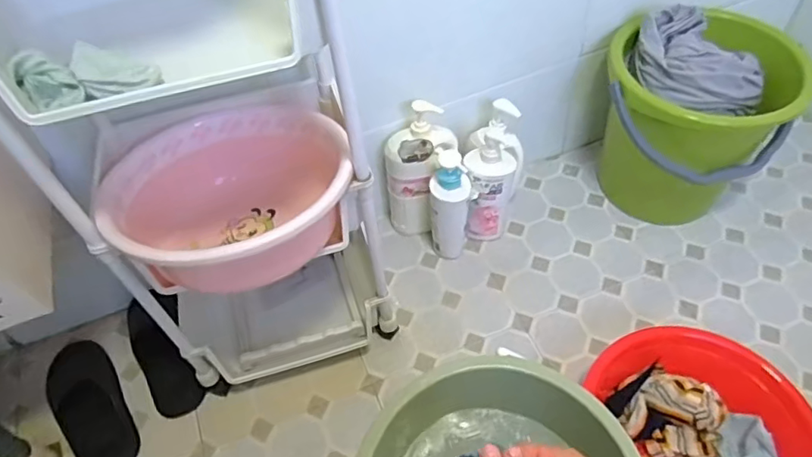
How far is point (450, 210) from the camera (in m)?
0.993
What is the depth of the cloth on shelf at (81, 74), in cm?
50.1
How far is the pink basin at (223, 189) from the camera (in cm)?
70.9
